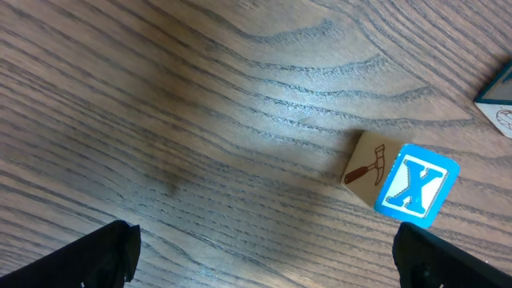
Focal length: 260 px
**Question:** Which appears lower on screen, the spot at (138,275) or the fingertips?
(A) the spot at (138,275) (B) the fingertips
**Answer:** A

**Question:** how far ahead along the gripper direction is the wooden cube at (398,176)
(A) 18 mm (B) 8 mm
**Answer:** A

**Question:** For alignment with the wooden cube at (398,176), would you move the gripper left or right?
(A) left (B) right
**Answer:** B

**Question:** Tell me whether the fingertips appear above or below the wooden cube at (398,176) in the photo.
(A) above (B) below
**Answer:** B

